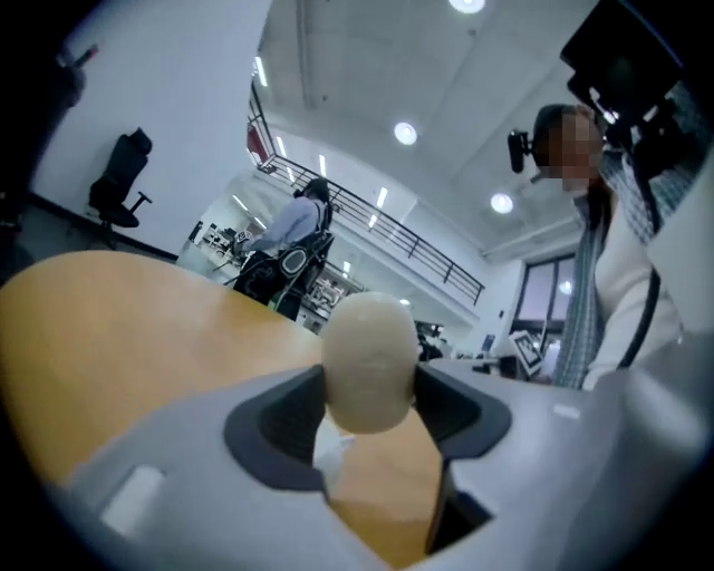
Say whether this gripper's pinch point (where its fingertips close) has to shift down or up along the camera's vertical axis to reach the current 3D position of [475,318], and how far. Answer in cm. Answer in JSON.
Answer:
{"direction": "down", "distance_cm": 81.5}

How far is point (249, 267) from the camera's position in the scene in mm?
874

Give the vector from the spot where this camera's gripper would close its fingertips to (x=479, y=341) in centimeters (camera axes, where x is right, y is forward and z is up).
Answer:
(269.3, 311.8, -125.5)

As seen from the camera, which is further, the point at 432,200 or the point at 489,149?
the point at 432,200

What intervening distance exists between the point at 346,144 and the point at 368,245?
3042mm

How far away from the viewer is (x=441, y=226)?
4.258m

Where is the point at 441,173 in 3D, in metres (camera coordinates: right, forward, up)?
(2.212, 3.816, 3.009)

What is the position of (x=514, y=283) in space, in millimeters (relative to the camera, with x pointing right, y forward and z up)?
(3591, 3078, 7)

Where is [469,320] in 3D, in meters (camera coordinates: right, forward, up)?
(2.732, 3.720, -0.914)

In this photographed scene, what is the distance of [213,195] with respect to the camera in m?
1.834

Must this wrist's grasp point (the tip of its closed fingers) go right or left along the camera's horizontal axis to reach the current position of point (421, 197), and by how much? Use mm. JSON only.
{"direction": "right", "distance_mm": 1615}

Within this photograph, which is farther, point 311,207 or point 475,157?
point 475,157

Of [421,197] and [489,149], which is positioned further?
[421,197]

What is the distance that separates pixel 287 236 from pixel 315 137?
4.954 meters

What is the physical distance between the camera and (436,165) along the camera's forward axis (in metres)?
3.700

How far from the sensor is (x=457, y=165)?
10.993 ft

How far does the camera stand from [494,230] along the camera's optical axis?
4093mm

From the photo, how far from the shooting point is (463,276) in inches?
156.34

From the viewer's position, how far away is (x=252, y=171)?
331.8cm

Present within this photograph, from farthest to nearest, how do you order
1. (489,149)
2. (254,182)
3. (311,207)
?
(254,182) → (489,149) → (311,207)

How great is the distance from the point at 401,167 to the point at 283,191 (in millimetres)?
3051

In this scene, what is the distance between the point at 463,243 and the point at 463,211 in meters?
0.912

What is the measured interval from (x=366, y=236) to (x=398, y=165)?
2327 millimetres

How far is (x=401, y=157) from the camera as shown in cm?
384.1

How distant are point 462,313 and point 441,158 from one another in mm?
3977

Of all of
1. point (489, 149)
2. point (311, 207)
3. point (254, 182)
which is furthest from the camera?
point (254, 182)

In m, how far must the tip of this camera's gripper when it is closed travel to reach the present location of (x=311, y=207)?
1.012
